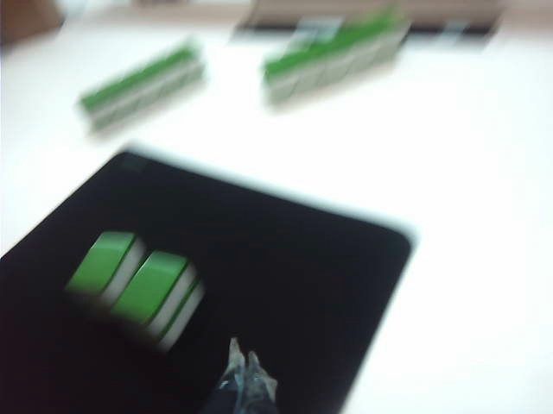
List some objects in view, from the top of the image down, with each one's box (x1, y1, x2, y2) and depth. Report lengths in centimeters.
black mat: [0, 153, 410, 414], 29.9 cm
green mahjong tile: [66, 232, 136, 295], 29.7 cm
green mahjong tile: [111, 251, 188, 325], 27.8 cm

